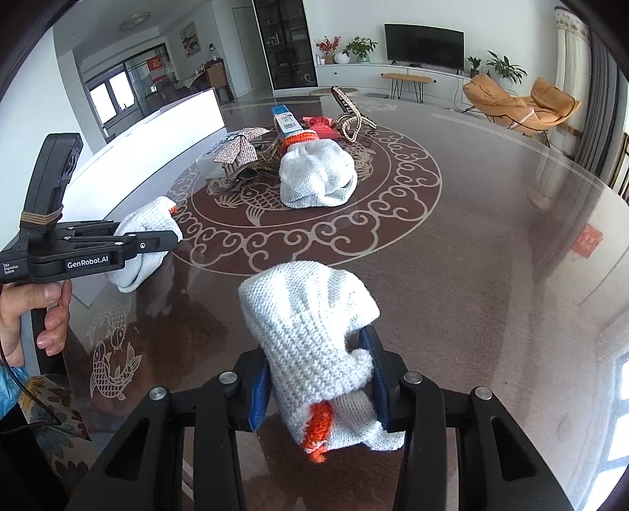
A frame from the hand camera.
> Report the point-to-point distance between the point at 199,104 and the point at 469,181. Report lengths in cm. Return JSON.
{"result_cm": 52.7}
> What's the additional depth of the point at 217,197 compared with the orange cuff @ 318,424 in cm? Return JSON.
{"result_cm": 19.8}
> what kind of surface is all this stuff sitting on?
a shiny brown table with a decorative pattern
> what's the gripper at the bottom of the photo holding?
a white knit glove or sock with orange trim
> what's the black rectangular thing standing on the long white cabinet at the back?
a tv
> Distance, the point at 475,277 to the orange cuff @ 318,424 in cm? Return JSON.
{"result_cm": 15.9}
